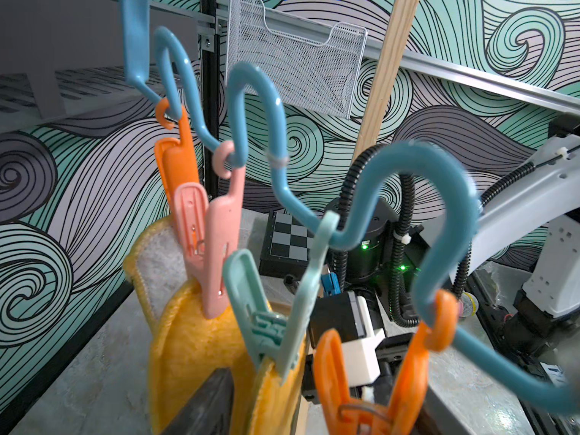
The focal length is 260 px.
In this image, the depth of the orange clip located at x=368, y=428 is roughly 78 millimetres.
The TCP must translate sideways to align with the orange clip located at x=368, y=428, by 17 millimetres right.
